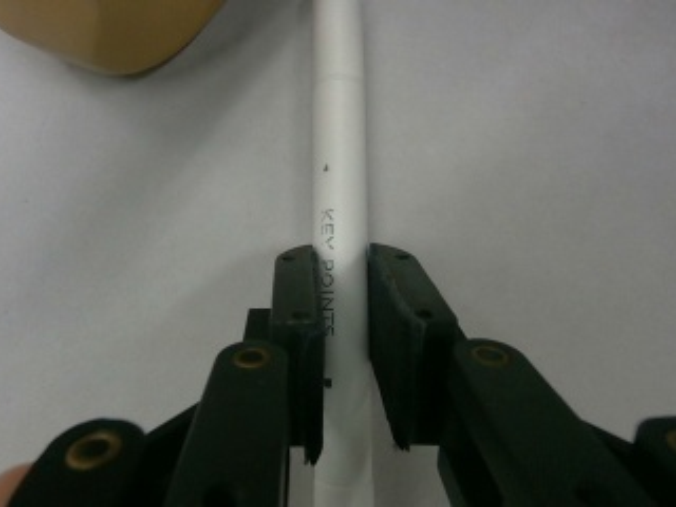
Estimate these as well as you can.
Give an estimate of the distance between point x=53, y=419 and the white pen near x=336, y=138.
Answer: 96mm
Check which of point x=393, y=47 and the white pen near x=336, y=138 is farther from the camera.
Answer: point x=393, y=47
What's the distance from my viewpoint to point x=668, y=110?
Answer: 123mm
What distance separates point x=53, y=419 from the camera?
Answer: 106mm
